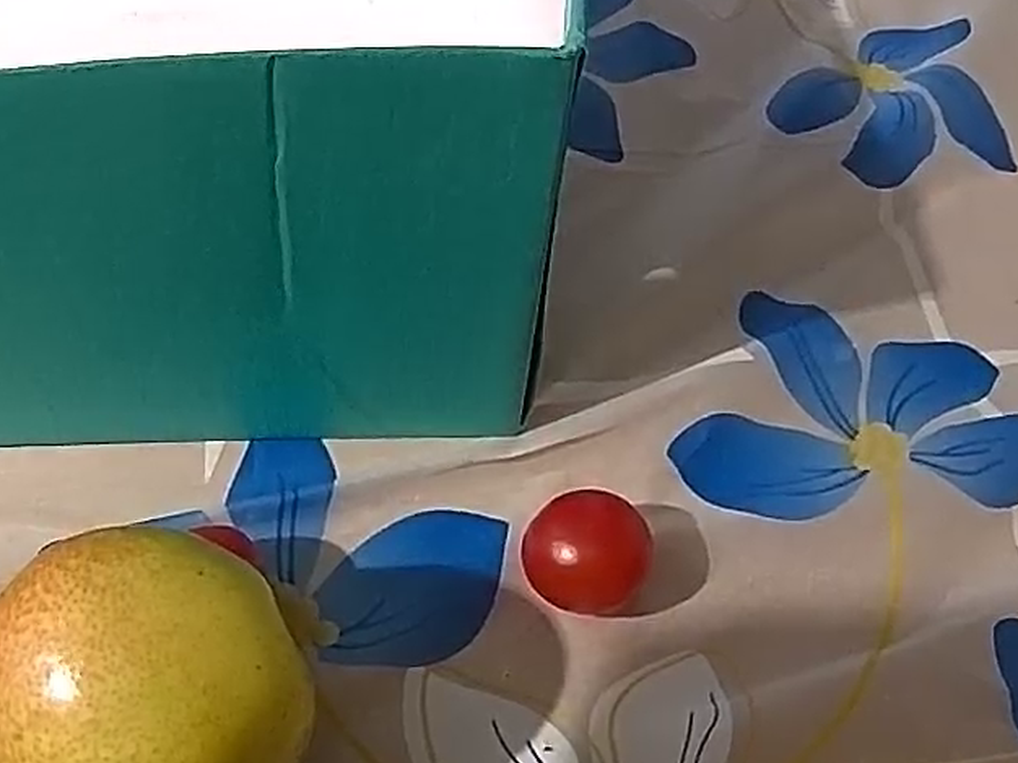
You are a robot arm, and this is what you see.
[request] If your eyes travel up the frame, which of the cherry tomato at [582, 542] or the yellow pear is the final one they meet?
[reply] The cherry tomato
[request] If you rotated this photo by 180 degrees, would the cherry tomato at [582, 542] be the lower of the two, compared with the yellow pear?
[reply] Yes
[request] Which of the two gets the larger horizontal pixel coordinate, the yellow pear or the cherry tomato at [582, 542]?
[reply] The cherry tomato
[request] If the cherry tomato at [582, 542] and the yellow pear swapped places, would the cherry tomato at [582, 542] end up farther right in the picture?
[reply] No
